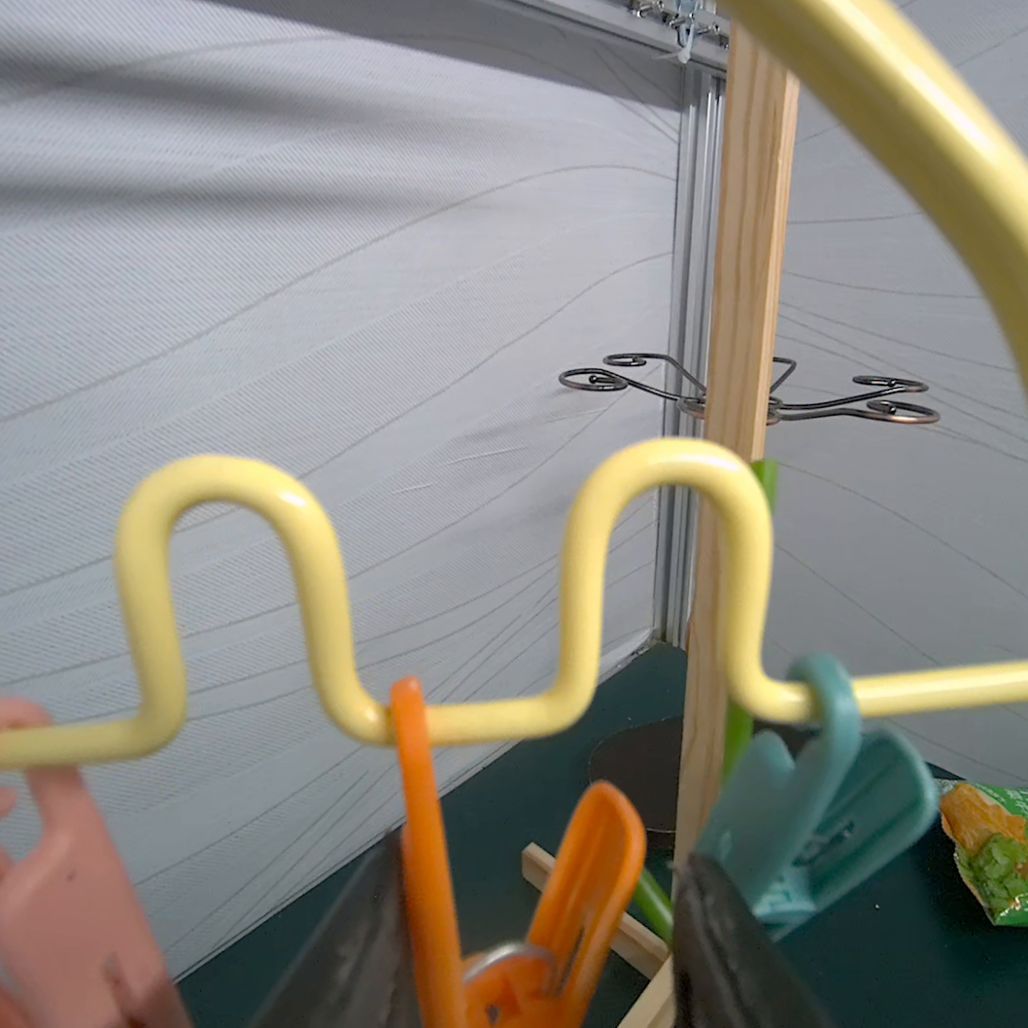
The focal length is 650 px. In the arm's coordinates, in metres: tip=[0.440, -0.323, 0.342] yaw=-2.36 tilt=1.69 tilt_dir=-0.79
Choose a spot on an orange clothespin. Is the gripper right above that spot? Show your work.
Orange clothespin: pixel (509, 968)
Going straight down, the gripper lands at: (548, 956)
Error right in the image ≈ -0.006 m
Error up in the image ≈ -0.001 m
Image right, in the arm's axes = (cos(yaw), sin(yaw)) = (cos(-2.36), sin(-2.36)) = (-0.710, -0.704)
Image up, in the arm's axes = (-sin(yaw), cos(yaw)) = (0.704, -0.710)
Move = error right × image right + error up × image up = -0.006 × (-0.710, -0.704) + (-0.001) × (0.704, -0.710) = (0.004, 0.005) m
Target = tip + move = (0.440, -0.323) + (0.004, 0.005) = (0.444, -0.318) m
Distance to move = √(0.004² + 0.005²) = 0.006 m
Lined up (within 0.02 m)? 0.006 < 0.02, so yes
